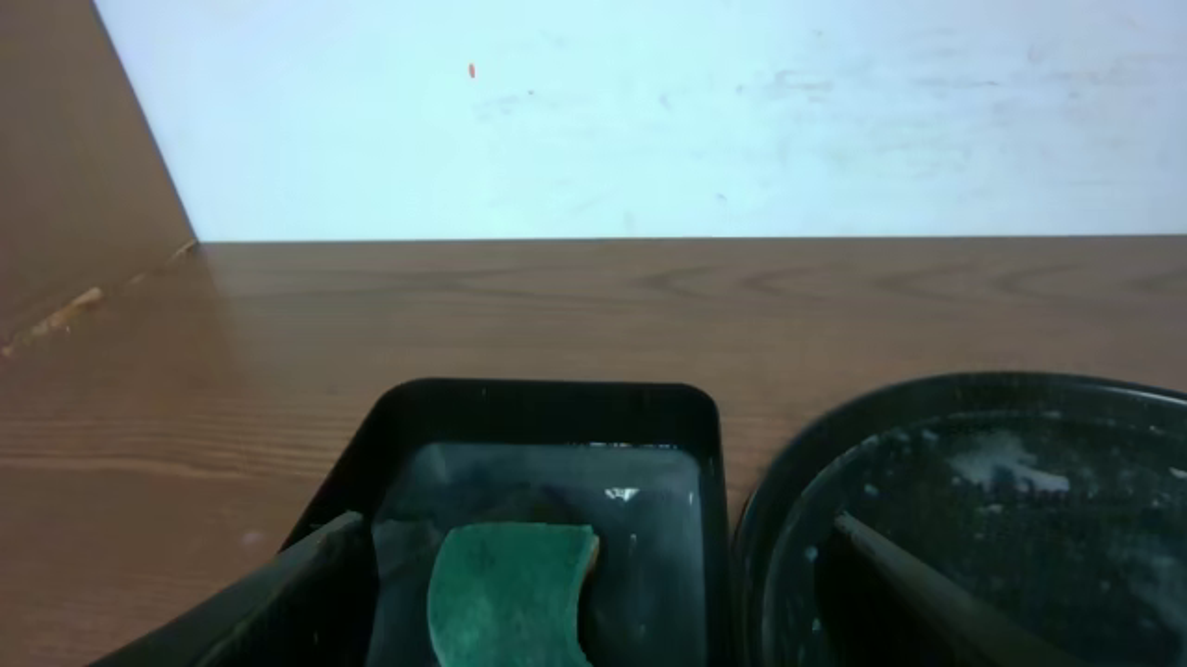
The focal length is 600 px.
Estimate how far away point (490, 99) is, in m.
0.566
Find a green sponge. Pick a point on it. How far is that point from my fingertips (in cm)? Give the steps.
Where the fingertips would meet: at (592, 548), depth ≈ 9.5 cm
Green sponge: at (512, 566), depth ≈ 25.0 cm
Ahead = object depth - fingertip depth = 25.0 - 9.5 = 15.5 cm
Right of the fingertips ≈ -3.5 cm
Down from the fingertips ≈ 6.2 cm
Straight-line distance = sqrt(ahead^2 + right^2 + down^2) = sqrt(15.5^2 + (-3.5)^2 + 6.2^2) = 17.1 cm
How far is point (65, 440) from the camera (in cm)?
39.4
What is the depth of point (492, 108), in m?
0.570
